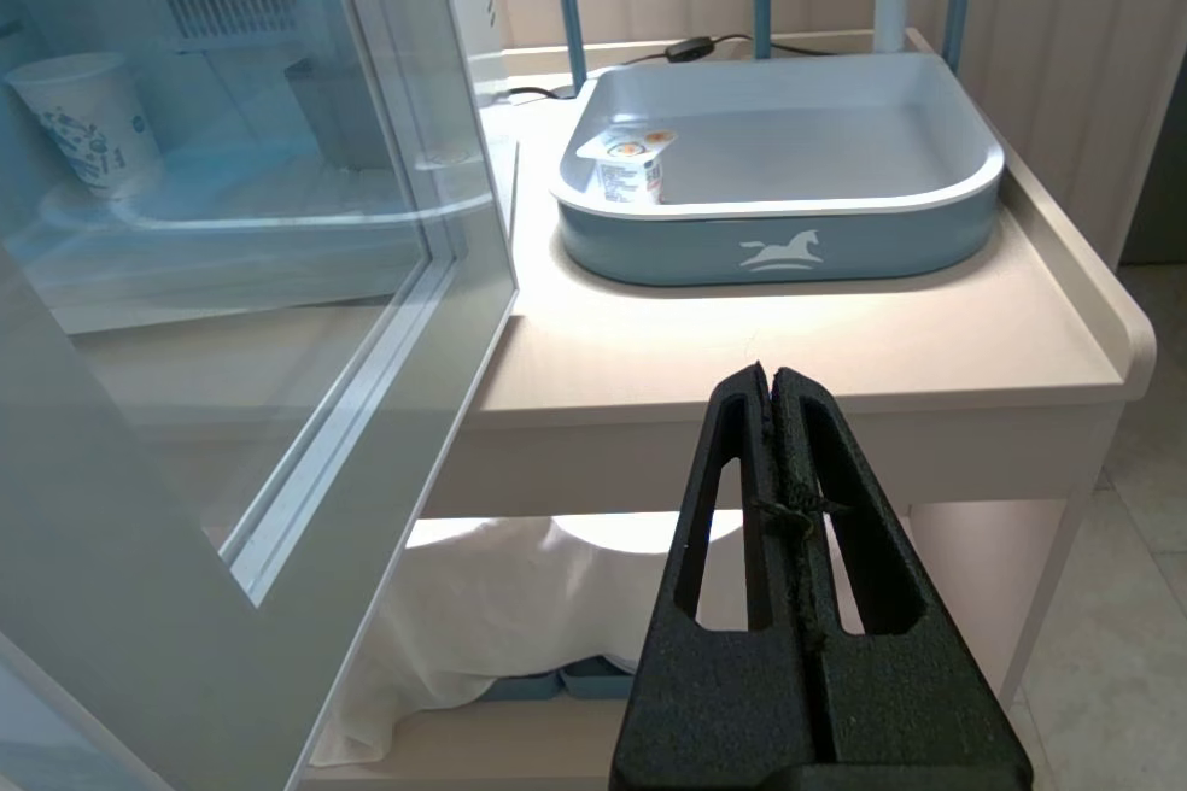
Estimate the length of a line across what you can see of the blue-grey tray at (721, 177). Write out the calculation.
True size ≈ 33.5 cm
Edge pixels: (556, 202), (995, 138)
Apparent size = √((995 − 556)² + (202 − 138)²) = 444 px
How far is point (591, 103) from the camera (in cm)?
71.2
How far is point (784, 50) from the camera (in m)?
0.895
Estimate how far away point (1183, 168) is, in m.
2.054
